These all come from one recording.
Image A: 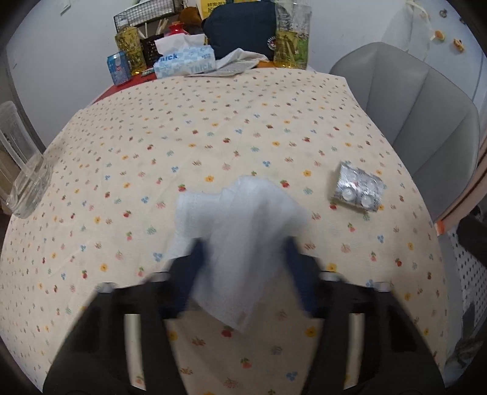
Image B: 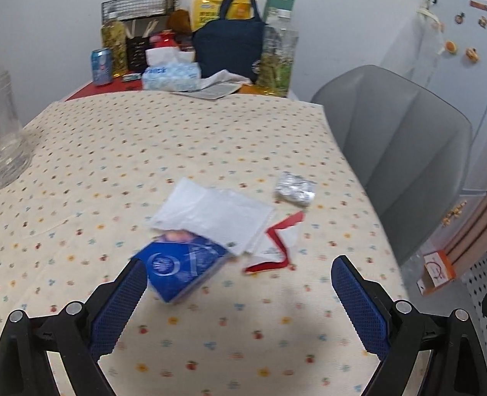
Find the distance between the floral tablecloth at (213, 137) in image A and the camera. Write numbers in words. eight inches
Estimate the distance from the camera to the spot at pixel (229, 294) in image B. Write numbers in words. seven inches
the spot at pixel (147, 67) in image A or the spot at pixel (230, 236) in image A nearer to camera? the spot at pixel (230, 236) in image A
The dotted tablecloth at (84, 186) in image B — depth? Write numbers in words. ten inches
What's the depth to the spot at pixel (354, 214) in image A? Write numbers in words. five inches
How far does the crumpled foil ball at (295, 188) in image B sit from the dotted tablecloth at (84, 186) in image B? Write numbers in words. ten inches
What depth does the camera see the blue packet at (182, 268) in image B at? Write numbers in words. seven inches
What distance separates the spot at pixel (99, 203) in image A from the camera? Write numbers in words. six inches
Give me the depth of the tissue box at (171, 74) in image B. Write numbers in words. nineteen inches
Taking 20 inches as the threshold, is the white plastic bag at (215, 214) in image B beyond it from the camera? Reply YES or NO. NO
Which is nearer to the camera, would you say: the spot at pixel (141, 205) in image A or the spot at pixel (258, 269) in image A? the spot at pixel (258, 269) in image A
